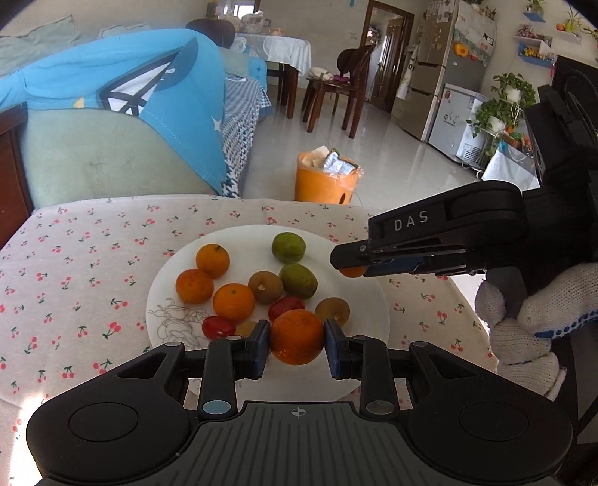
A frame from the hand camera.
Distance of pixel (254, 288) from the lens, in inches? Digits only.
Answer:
8.7
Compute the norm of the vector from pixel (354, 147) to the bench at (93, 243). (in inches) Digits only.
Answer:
75.0
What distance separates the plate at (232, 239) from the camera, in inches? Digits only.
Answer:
11.3
